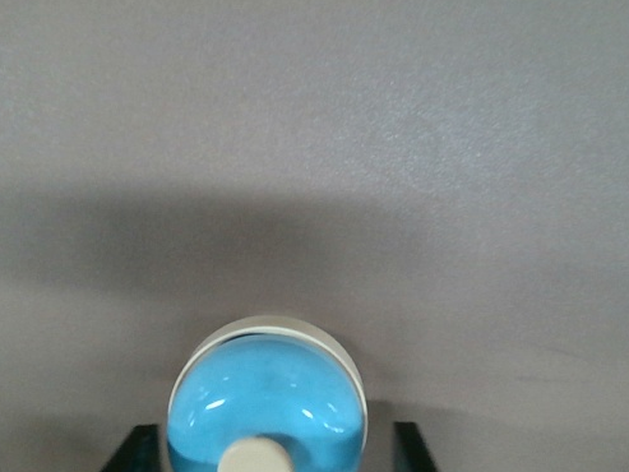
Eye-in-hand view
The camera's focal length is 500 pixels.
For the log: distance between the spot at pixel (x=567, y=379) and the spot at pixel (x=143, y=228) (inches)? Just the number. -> 5.8
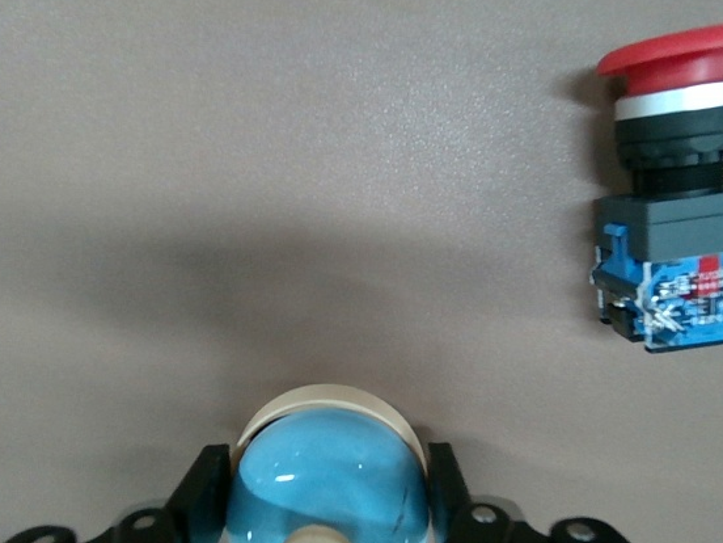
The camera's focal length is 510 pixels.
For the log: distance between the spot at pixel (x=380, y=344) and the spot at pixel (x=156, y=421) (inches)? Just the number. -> 3.0
